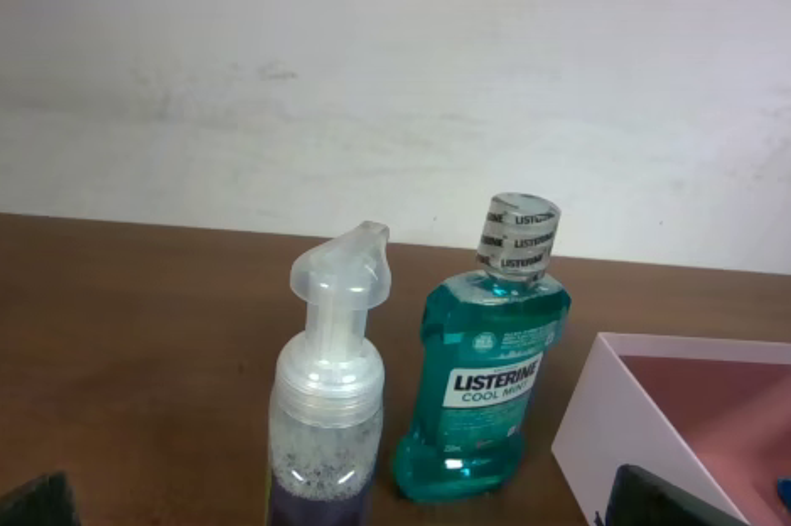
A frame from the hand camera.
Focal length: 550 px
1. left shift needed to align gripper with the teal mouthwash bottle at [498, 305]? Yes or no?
No
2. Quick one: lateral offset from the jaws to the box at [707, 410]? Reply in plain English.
8.9 inches to the right to line up with the box.
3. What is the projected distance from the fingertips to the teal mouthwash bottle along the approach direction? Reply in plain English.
5.9 inches from the fingertips.
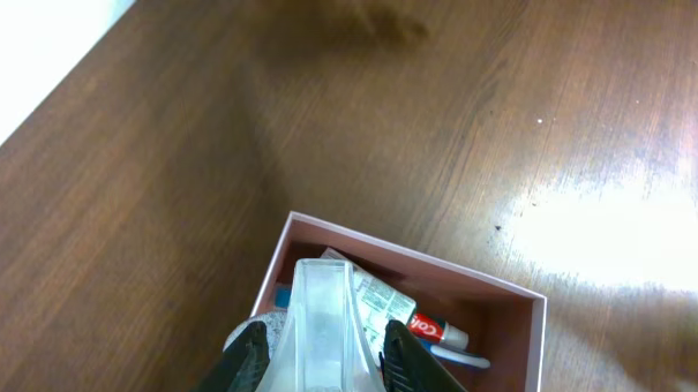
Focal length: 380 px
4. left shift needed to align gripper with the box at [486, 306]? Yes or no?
No
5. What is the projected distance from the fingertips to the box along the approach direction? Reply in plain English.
7.4 inches from the fingertips.
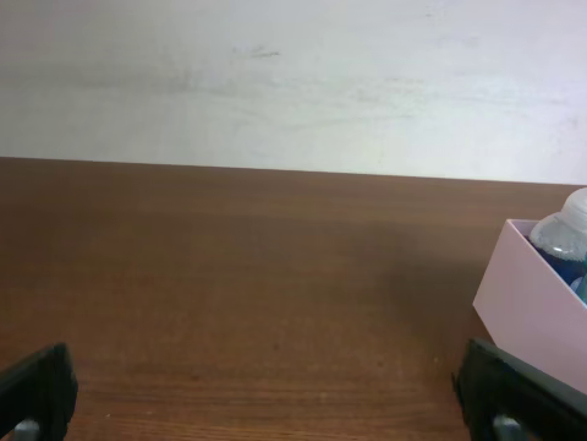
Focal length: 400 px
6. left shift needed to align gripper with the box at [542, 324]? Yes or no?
No
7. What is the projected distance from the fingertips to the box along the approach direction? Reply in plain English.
5.6 inches from the fingertips.
